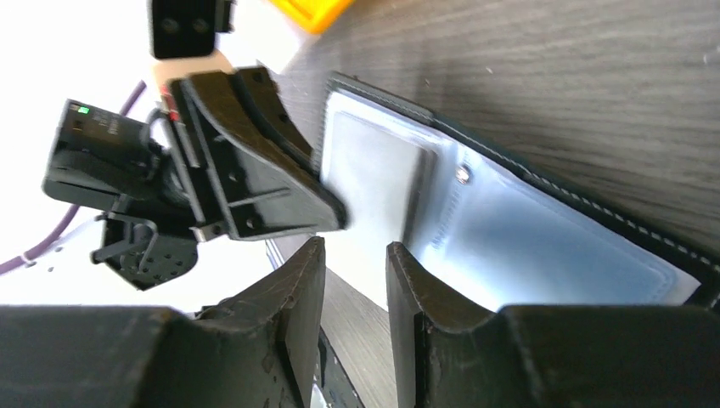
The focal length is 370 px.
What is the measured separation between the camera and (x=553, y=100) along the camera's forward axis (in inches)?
4.85

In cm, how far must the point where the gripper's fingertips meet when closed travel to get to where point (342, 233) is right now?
3.9

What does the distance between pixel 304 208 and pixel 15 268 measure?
0.276m

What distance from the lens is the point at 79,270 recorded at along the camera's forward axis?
29.7 centimetres

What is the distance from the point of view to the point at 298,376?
86 millimetres

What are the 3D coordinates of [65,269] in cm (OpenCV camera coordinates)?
(-24.1, 5.2, 29.6)

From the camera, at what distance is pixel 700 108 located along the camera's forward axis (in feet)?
0.286

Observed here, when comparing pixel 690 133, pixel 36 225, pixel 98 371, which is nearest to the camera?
pixel 98 371

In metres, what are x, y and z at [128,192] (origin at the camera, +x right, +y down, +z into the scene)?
(-0.167, -0.009, 0.261)

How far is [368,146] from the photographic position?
0.513 ft

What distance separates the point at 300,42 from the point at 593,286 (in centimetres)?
23.9

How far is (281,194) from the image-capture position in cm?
19.6

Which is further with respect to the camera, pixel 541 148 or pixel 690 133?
pixel 541 148

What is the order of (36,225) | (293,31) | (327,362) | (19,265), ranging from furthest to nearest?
1. (36,225)
2. (327,362)
3. (19,265)
4. (293,31)

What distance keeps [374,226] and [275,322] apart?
0.105 meters

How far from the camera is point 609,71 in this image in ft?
0.345

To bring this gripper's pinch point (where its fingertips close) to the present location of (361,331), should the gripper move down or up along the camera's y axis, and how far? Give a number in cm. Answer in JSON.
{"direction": "down", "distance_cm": 9.7}

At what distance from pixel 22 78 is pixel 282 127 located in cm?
59.7

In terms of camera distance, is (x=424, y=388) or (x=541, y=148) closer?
(x=424, y=388)

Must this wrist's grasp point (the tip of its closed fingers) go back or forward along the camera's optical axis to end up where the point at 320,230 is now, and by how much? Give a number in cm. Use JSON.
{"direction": "forward", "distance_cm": 3.8}

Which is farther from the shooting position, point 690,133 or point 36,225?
point 36,225

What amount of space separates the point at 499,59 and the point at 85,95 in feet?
2.242

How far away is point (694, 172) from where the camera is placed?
0.090 metres

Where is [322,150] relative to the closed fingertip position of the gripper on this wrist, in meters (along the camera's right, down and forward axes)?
(-0.016, -0.044, 0.029)

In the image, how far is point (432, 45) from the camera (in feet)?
0.584

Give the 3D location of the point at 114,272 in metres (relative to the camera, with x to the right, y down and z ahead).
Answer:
(-0.205, 0.056, 0.301)

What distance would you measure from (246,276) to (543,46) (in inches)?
30.72
